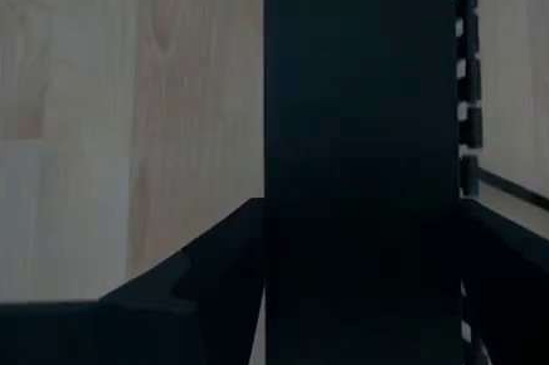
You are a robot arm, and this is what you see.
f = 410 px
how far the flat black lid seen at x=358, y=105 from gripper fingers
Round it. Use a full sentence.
The separation between the fingertips and the flat black lid seen at x=358, y=105 measures 1 in.
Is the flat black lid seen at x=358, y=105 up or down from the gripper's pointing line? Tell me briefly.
It's up.
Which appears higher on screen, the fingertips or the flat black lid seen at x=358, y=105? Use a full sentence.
In the 2D image, the flat black lid seen at x=358, y=105 appears higher than the fingertips.
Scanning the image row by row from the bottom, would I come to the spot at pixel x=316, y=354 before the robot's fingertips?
Yes.
